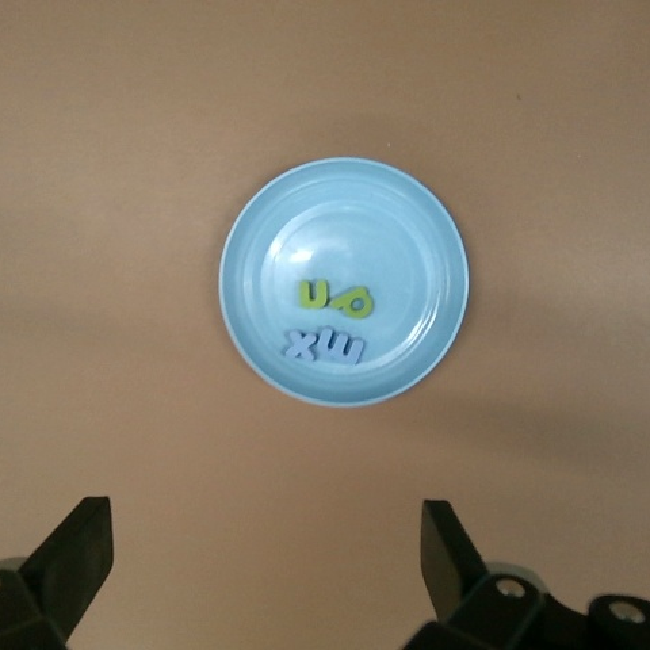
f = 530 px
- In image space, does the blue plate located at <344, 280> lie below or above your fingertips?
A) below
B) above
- B) above
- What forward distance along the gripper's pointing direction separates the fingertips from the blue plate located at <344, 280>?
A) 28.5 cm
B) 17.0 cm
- A) 28.5 cm
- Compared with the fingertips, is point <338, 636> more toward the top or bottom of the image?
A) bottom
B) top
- A) bottom
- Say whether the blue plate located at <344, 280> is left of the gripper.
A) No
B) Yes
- A) No
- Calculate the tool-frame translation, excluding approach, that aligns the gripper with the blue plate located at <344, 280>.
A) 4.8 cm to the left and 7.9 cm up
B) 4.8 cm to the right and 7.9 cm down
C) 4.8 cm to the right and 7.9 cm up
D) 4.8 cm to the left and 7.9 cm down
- C) 4.8 cm to the right and 7.9 cm up
